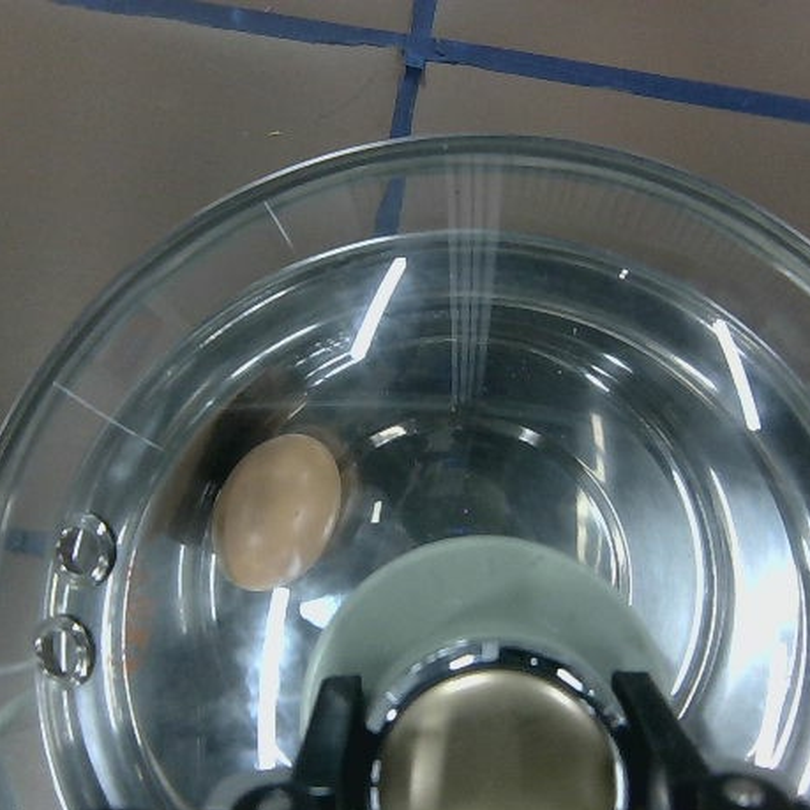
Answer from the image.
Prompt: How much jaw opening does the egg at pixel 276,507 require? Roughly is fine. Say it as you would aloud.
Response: four centimetres

